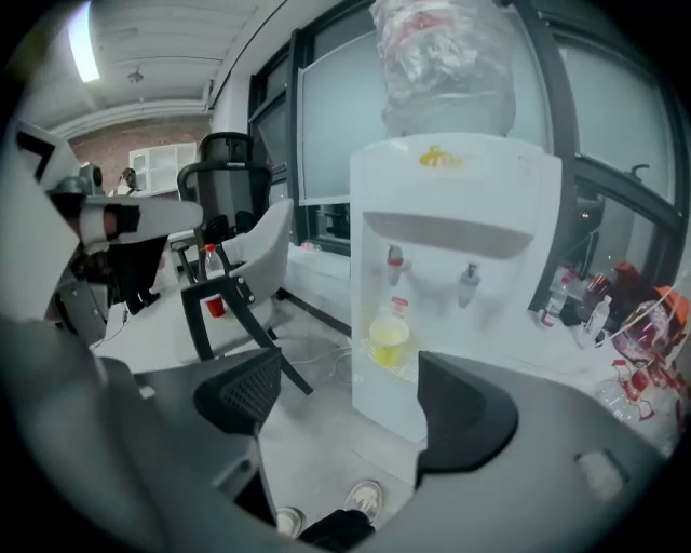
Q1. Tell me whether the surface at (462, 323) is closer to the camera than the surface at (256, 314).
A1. yes

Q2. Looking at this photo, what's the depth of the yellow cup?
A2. 0.291m

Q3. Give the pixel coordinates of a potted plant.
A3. I don't see the potted plant anywhere in the frame.

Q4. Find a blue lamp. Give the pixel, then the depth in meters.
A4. I don't see any blue lamp in this image.

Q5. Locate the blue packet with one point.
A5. No blue packet in view, so I can't say.

